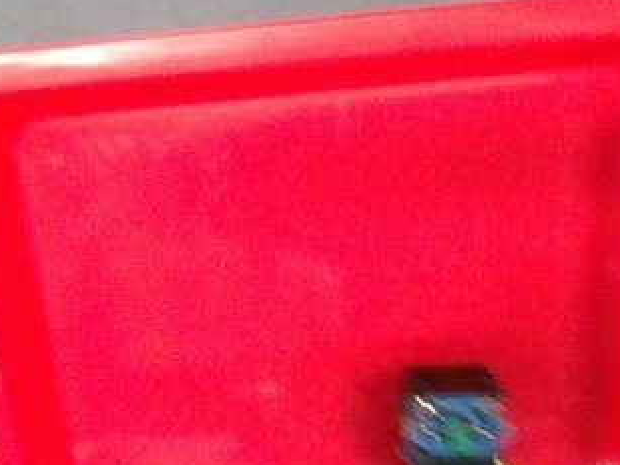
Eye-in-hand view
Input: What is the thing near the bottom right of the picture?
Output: A small, blurry blue and black object with a green patch
Input: Is the red tray at pixel (247, 235) more distant from the camera than 6 inches? Return a boolean.
Output: true
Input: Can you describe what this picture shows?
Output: A blurry close view of a bright red tray or bin with a small blue, black and green object near the bottom right, and a grey surface beyond the tray's edge.
Input: distance camera the point at (462, 211)
Output: 11.4 inches
